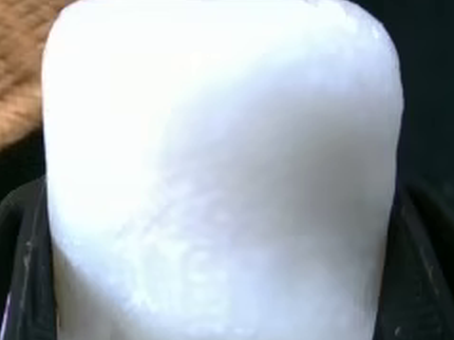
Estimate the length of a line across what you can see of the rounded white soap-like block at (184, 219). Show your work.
Actual size ≈ 6.0 cm
Opposite edges: (50, 219), (386, 219)
Size in pixels = 386 − 50 = 336 px
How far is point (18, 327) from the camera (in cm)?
9.0
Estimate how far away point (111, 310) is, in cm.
11.1
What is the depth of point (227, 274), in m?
0.107
